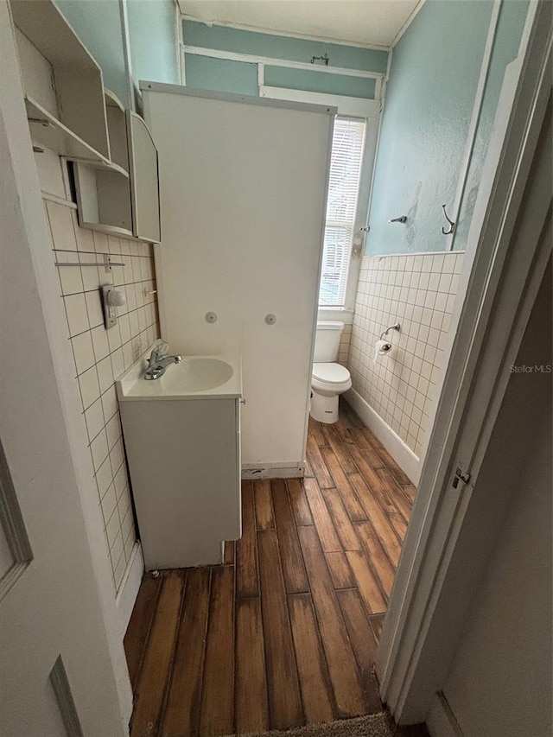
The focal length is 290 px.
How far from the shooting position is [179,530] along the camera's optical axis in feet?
4.28

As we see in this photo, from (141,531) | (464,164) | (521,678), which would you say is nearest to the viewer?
(521,678)

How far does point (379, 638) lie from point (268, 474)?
1057 millimetres

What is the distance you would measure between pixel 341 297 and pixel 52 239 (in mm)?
2542

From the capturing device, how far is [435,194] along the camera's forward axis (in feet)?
5.88

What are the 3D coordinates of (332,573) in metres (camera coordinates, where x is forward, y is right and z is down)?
(1.38, 0.26, 0.96)

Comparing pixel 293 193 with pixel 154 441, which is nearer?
pixel 154 441

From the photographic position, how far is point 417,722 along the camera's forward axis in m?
0.91

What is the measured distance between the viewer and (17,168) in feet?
1.35

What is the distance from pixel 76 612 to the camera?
501 millimetres

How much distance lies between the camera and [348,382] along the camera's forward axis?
8.21 ft

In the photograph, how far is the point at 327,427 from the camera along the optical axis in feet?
8.56

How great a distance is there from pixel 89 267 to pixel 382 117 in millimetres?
2756

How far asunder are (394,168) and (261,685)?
3.06 m

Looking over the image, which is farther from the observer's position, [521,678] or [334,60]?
[334,60]

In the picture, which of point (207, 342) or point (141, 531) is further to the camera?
point (207, 342)

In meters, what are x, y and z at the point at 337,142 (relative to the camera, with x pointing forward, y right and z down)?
(2.56, 0.53, -1.98)

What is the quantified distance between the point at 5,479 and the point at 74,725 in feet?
1.66

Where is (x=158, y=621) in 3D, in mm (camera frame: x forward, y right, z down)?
(1160, -468, 1005)

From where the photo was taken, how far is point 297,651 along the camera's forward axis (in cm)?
109

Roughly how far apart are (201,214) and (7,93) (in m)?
1.15

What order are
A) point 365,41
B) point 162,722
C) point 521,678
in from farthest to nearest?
point 365,41, point 162,722, point 521,678

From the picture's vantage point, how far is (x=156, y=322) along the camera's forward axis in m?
1.60
